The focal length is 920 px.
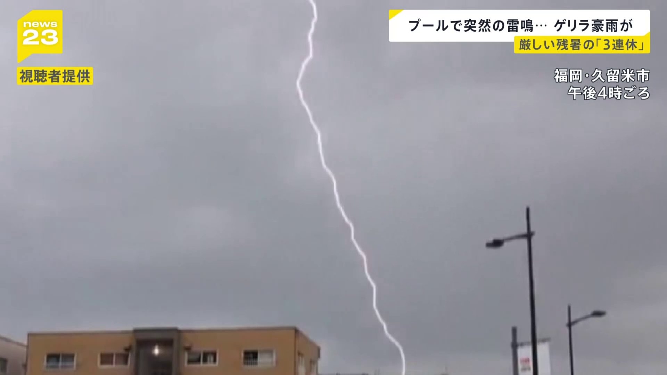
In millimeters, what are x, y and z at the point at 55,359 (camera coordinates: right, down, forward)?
(-15804, 9750, 52000)

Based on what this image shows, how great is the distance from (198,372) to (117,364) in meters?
4.70

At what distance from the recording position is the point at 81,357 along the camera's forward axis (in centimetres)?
5212

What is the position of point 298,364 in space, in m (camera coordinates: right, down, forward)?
(-2.00, 10.07, 52.00)

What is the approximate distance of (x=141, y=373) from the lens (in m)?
51.4

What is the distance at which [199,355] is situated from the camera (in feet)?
170

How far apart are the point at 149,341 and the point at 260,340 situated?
6.30 m

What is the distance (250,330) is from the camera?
170 feet

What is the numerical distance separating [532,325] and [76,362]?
107 feet

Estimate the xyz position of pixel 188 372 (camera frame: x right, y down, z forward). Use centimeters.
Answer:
(-816, 1042, 5153)

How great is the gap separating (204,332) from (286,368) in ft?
17.2

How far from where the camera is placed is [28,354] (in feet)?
170

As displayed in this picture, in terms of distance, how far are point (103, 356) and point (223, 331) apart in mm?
7016

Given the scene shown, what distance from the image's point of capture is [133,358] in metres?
51.8

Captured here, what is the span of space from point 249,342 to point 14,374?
16091 mm

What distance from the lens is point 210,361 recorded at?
5169 centimetres

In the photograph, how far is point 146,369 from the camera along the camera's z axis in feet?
170

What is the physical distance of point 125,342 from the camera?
52062mm
